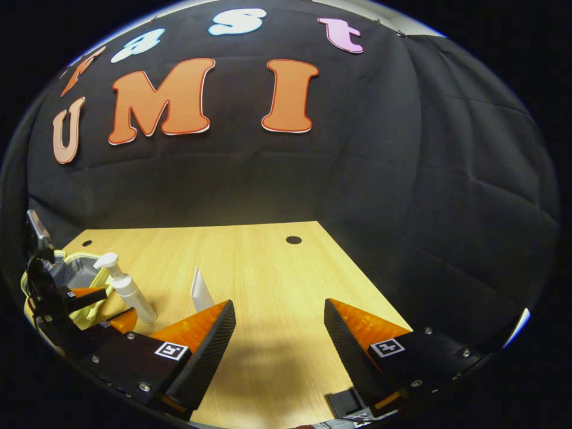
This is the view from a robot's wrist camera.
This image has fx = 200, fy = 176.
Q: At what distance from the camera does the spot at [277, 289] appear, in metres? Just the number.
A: 0.396
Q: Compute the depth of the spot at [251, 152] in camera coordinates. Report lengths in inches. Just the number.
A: 22.1
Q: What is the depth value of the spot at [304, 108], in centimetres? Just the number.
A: 53.1
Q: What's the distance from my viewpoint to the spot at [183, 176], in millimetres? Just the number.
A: 537
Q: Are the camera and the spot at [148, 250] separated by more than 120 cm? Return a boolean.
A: False
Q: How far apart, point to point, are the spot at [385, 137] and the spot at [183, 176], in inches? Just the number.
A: 28.3
